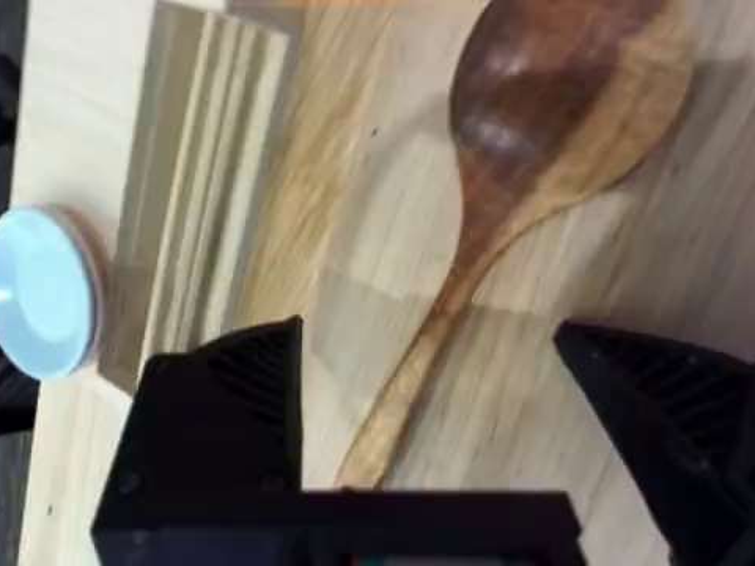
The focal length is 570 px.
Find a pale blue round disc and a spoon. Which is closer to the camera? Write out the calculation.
Pale blue round disc: pixel (38, 293), depth: about 26.5 cm
Spoon: pixel (545, 95), depth: about 18.7 cm
Depths: 18.7 < 26.5
Closer to the camera: spoon
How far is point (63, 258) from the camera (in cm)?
24.6
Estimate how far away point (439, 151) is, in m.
0.220
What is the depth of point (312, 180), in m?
0.252
